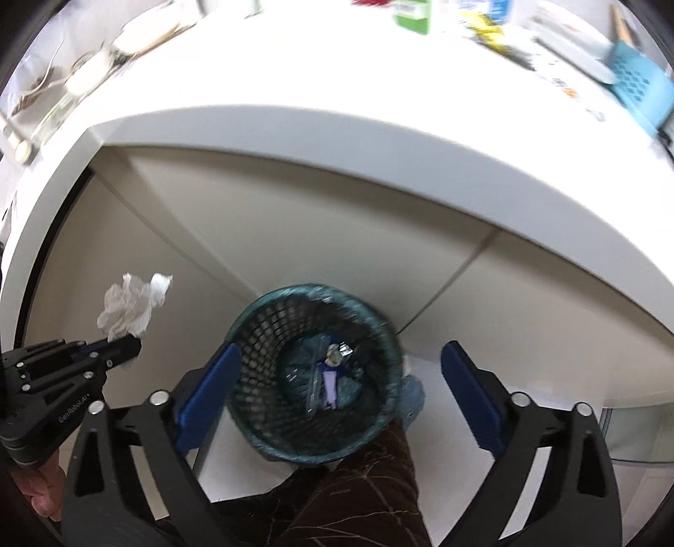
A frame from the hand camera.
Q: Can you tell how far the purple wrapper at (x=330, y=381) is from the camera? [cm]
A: 55.8 centimetres.
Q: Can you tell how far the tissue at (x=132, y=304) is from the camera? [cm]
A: 14.2 centimetres.
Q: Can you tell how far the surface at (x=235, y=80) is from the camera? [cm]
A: 10.8 centimetres.
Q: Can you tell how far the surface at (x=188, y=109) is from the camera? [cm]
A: 10.8 centimetres.
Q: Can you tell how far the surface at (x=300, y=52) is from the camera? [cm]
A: 11.8 centimetres.
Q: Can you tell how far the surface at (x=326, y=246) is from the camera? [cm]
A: 26.4 centimetres.
